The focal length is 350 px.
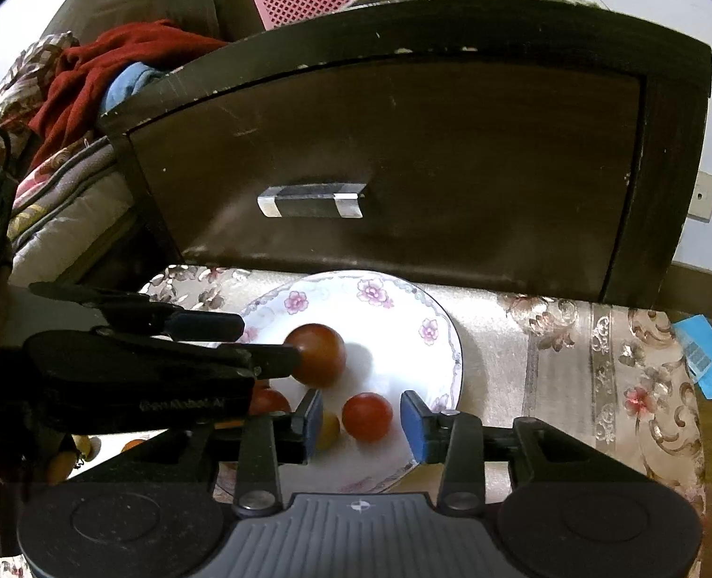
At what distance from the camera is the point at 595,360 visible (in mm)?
192

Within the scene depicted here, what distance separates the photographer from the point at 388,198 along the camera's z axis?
244 mm

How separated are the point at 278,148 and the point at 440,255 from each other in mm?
149

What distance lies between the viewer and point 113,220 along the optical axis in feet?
1.213

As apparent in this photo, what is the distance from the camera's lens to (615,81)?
12.5cm

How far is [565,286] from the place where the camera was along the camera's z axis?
223mm

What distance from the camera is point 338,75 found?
19.4 centimetres

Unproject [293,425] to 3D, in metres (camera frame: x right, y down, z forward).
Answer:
(-0.019, 0.040, 0.096)

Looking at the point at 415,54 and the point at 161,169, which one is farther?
the point at 161,169

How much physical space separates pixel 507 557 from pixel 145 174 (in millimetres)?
430

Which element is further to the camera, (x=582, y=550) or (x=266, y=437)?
(x=266, y=437)

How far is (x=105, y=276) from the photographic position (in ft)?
1.197

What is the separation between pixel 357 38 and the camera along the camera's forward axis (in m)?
0.171

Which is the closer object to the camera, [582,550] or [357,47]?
[582,550]

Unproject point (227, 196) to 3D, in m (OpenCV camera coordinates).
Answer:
(-0.120, -0.089, 0.305)

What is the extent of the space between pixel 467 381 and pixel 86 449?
317mm

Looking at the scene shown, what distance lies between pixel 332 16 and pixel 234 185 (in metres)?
0.175

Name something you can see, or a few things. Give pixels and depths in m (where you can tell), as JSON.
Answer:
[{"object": "white floral plate", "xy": [361, 293], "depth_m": 0.263}, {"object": "small red tomato", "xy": [367, 416], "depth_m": 0.177}, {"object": "blue card", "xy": [707, 354]}, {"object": "yellowish fruit", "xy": [328, 429]}, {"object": "metal handle", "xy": [311, 201], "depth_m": 0.250}, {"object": "large dark-red fruit", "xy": [321, 354], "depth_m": 0.206}]
